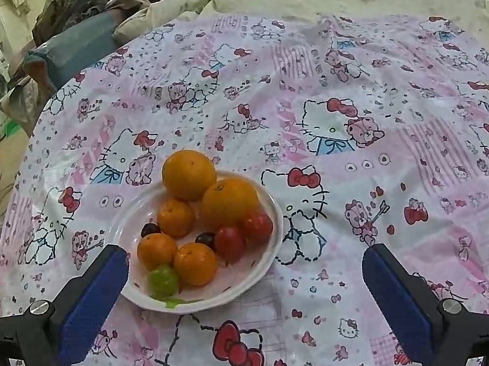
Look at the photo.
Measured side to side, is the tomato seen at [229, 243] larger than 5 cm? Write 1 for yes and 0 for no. 0
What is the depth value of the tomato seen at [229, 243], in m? 0.269
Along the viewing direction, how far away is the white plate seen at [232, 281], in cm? 25.5
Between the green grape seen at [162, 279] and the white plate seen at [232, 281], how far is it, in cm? 6.5
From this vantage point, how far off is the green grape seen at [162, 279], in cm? 24.4
